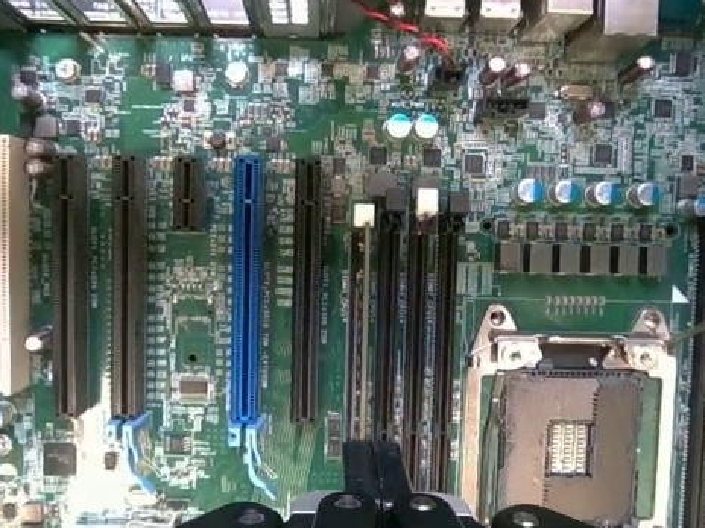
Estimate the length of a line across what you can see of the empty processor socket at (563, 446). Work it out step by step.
Real span ≈ 5.0 cm
Edge pixels: (501, 444), (636, 450)
Apparent span = √((636 - 501)² + (450 - 444)²) = 135 px
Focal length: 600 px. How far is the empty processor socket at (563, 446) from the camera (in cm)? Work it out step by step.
Depth = focal length × real span / apparent span = 600 × 5.0 / 135 = 22.2 cm
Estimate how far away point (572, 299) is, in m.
0.21
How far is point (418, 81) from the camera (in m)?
0.21
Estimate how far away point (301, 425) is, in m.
0.21
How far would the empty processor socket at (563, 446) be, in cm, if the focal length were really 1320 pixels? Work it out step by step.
Depth = focal length × real span / apparent span = 1320 × 5.0 / 135 = 48.9 cm
